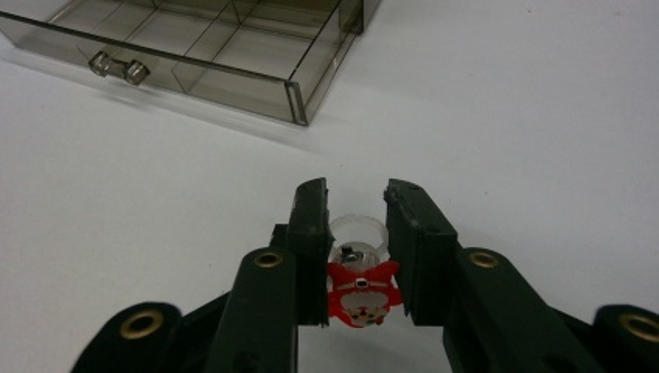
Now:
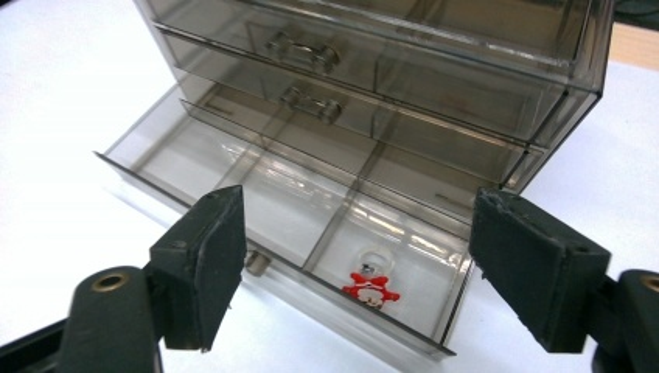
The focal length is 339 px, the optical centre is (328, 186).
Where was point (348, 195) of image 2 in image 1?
[233, 29]
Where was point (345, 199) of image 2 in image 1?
[230, 33]
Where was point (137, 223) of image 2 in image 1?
[29, 76]
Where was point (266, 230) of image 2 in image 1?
hidden
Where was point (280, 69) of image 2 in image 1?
out of view
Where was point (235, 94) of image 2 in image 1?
out of view
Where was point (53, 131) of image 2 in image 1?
out of view
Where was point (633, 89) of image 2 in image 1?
out of view
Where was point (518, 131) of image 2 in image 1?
out of view
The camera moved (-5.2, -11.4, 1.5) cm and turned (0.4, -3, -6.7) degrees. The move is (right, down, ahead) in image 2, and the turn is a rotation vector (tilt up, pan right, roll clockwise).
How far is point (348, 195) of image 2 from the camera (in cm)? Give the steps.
In image 1: (233, 29)
Lens distortion: small
Corrected for the turn = (233, 29) rotated by (-0.4, 3, 6.7) degrees = (271, 25)
Parallax in y = 25 - 195 = -170 px
Pixels from centre = 25 - 186 = -161 px
Depth = (focal length × move down - pixels from centre × move ahead) / parallax = (339 × (-11.4) - (-161) × 1.5) / (-170) = (-3864.6 - (-241.5)) / (-170) = -3623.1 / (-170) = 21.3 cm
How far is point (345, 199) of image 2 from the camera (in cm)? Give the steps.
In image 1: (230, 33)
Lens distortion: small
Corrected for the turn = (230, 33) rotated by (-0.4, 3, 6.7) degrees = (267, 28)
Parallax in y = 28 - 199 = -171 px
Pixels from centre = 28 - 186 = -158 px
Depth = (focal length × move down - pixels from centre × move ahead) / parallax = (339 × (-11.4) - (-158) × 1.5) / (-171) = (-3864.6 - (-237)) / (-171) = -3627.6 / (-171) = 21.2 cm
